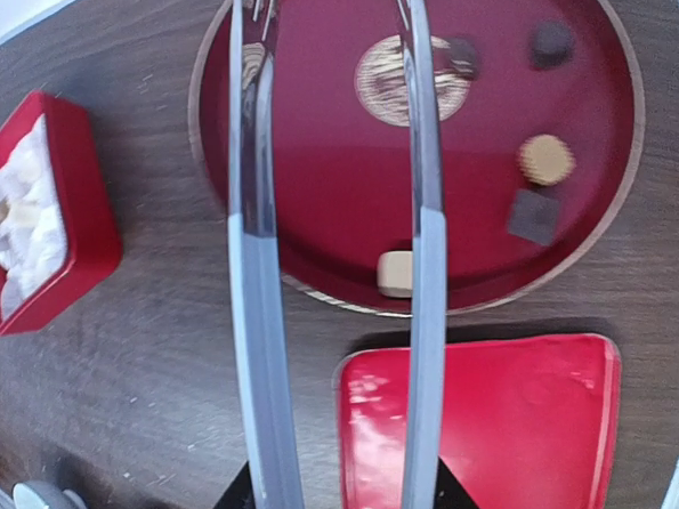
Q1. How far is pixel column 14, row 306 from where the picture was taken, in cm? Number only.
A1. 30.9

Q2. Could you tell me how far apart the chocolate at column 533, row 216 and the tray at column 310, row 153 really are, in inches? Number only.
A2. 5.7

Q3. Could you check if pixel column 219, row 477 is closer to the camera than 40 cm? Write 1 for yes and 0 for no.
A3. 1

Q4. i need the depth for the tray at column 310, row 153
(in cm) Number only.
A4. 25.1

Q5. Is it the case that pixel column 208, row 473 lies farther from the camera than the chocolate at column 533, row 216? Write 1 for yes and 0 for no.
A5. 1

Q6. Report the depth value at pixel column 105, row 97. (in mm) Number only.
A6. 303

